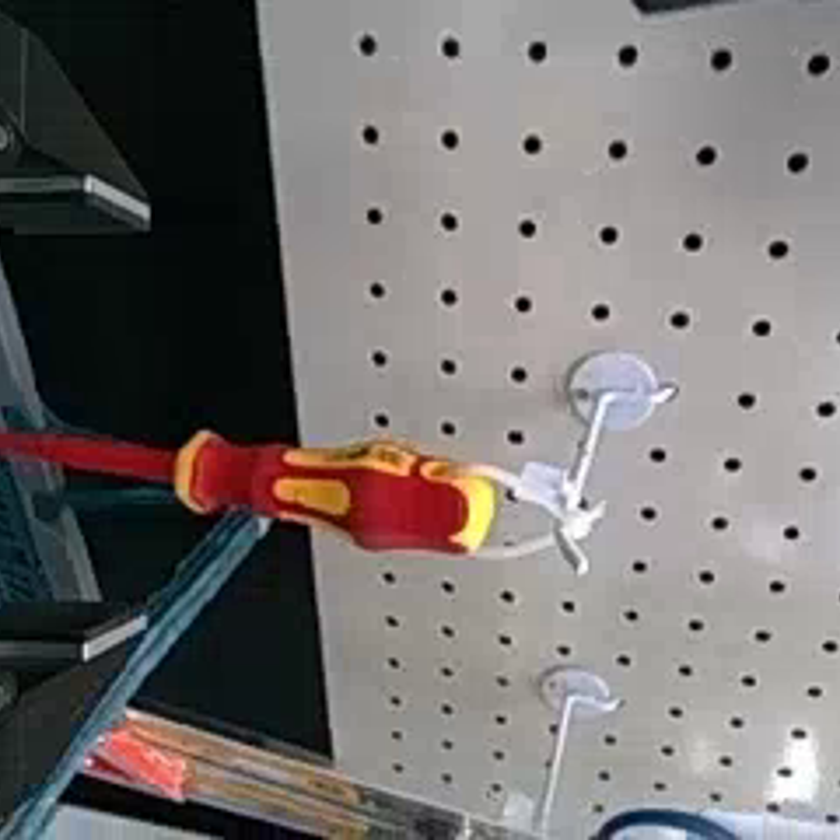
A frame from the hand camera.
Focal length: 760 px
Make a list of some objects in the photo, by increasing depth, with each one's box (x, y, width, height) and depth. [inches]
- white pegboard hook: [472, 354, 207, 220], 11.5 in
- white pegboard hook: [532, 668, 91, 168], 14.8 in

